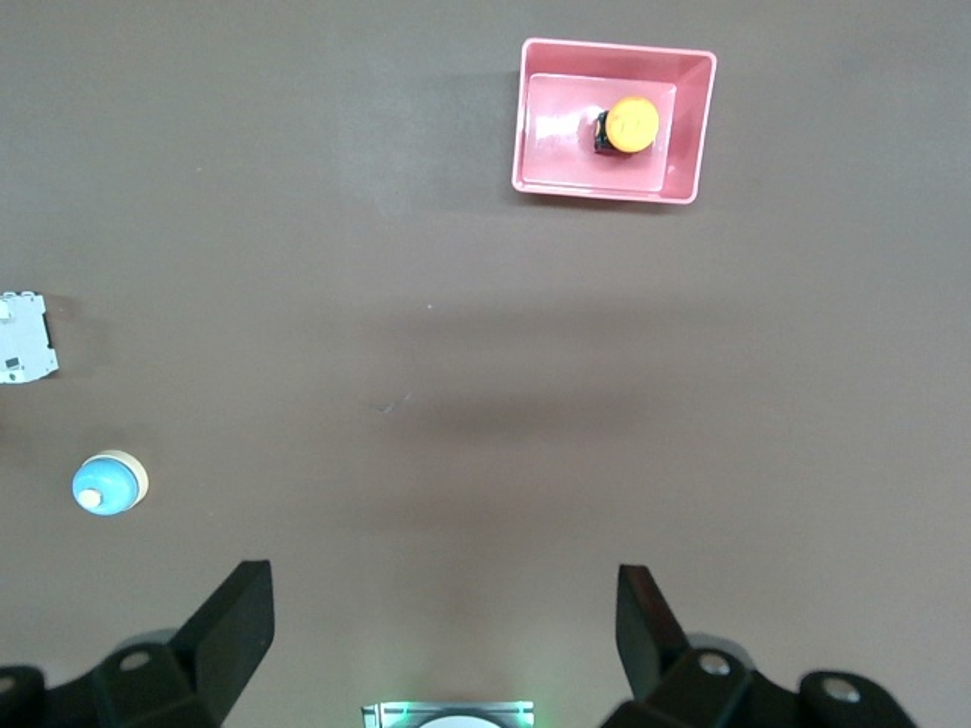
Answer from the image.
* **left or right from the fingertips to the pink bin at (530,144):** Right
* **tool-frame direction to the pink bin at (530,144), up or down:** Up
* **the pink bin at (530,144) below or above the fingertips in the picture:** Above
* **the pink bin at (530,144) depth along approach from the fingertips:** 14.7 in
